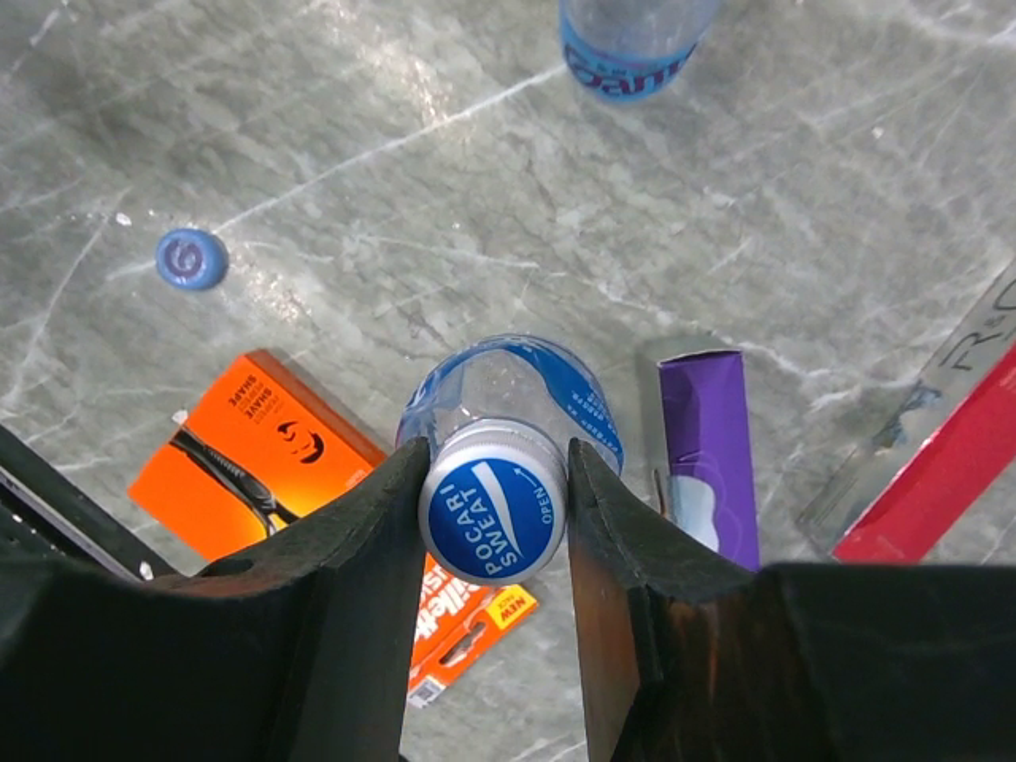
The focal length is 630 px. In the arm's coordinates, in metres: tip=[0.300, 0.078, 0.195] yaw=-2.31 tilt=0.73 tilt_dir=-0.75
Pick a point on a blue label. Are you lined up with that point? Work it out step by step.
Blue label: at (492, 511)
Spot straight below the gripper: (497, 454)
Gap right in the image ≈ 0.000 m
Gap up in the image ≈ -0.006 m
Image right, in the arm's axes = (cos(yaw), sin(yaw)) = (cos(-2.31), sin(-2.31)) = (-0.674, -0.739)
Image up, in the arm's axes = (-sin(yaw), cos(yaw)) = (0.739, -0.674)
Move = gap right × image right + gap up × image up = 0.000 × (-0.674, -0.739) + (-0.006) × (0.739, -0.674) = (-0.004, 0.004) m
Goal = tip + move = (0.300, 0.078) + (-0.004, 0.004) = (0.296, 0.082) m
Length of the move = √((-0.004)² + 0.004²) = 0.006 m
Lined up (within 0.02 m)? 0.006 < 0.02, so yes
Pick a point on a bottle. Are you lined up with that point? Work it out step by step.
Bottle: at (626, 46)
Spot straight below the gripper: (497, 454)
Gap right in the image ≈ 0.045 m
Gap up in the image ≈ 0.130 m
Image right, in the arm's axes = (cos(yaw), sin(yaw)) = (cos(-2.31), sin(-2.31)) = (-0.674, -0.739)
Image up, in the arm's axes = (-sin(yaw), cos(yaw)) = (0.739, -0.674)
Move = gap right × image right + gap up × image up = 0.045 × (-0.674, -0.739) + 0.130 × (0.739, -0.674) = (0.066, -0.121) m
Goal = tip + move = (0.300, 0.078) + (0.066, -0.121) = (0.366, -0.043) m
Length of the move = √(0.066² + (-0.121)²) = 0.138 m
Lined up (within 0.02 m)? 0.138 ≥ 0.02, so no
